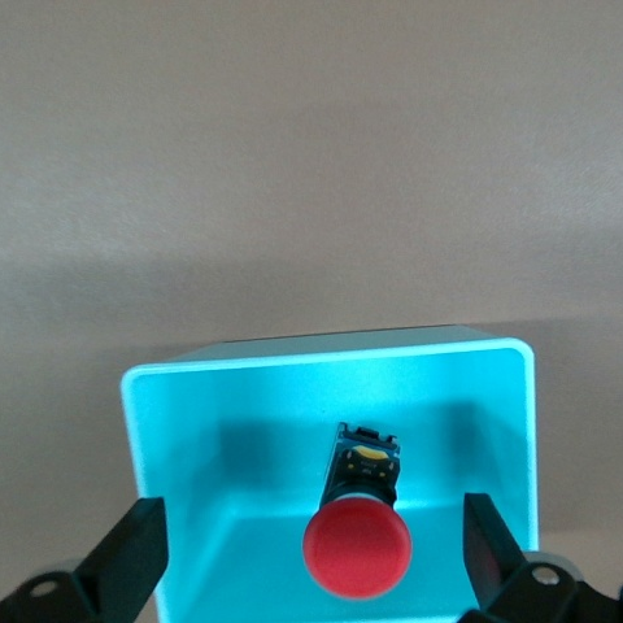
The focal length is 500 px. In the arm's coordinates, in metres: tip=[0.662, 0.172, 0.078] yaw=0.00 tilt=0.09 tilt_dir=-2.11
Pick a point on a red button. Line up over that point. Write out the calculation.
Red button: at (358, 541)
Going straight down, the gripper lands at: (336, 415)
Gap right in the picture ≈ 0.013 m
Gap up in the picture ≈ -0.018 m
Picture right, in the arm's axes = (cos(yaw), sin(yaw)) = (cos(0.00), sin(0.00)) = (1.000, 0.000)
Picture up, in the arm's axes = (-sin(yaw), cos(yaw)) = (0.000, 1.000)
Move = gap right · picture right + gap up · picture up = 0.013 · (1.000, 0.000) + (-0.018) · (0.000, 1.000) = (0.013, -0.018) m
New position = tip + move = (0.662, 0.172) + (0.013, -0.018) = (0.675, 0.154) m
Length of the move = √(0.013² + (-0.018)²) = 0.022 m
Lined up before moving (within 0.02 m)? 0.022 ≥ 0.02, so no
